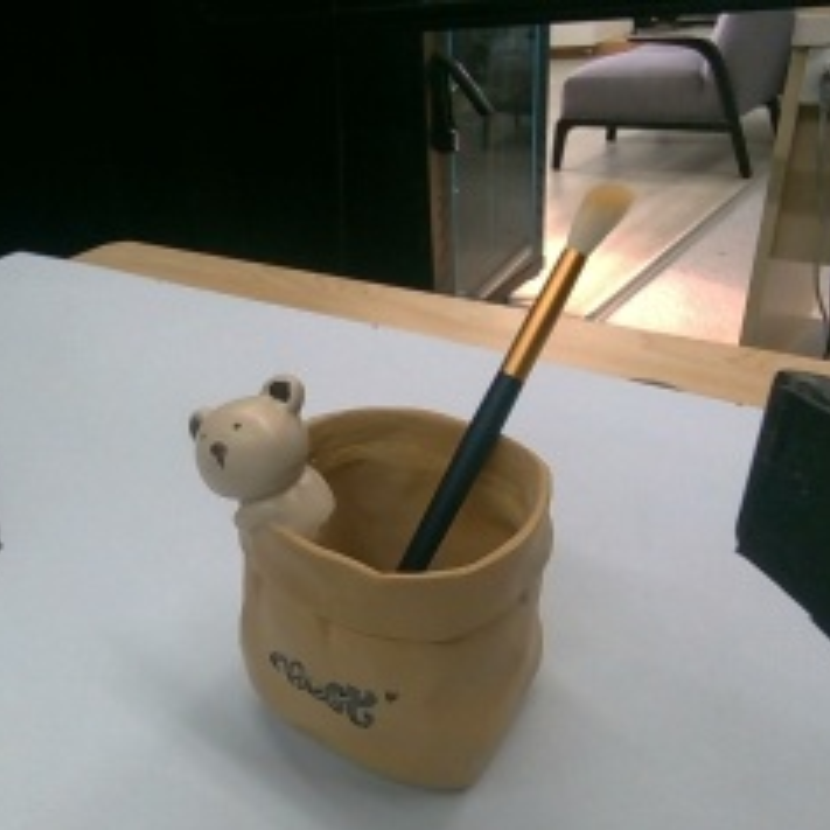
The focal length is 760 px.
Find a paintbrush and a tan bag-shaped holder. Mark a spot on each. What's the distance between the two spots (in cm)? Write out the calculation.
Paintbrush: at (607, 201), depth ≈ 19.2 cm
Tan bag-shaped holder: at (390, 656), depth ≈ 17.4 cm
Offset across the image ≈ 12.4 cm
Depth offset = 19.2 − 17.4 = 1.8 cm
Distance = √(offset across the image² + depth offset²) = √(12.4² + 1.8²) = 12.5 cm
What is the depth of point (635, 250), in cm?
235.8
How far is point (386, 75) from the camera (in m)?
1.406
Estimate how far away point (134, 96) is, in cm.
148.0
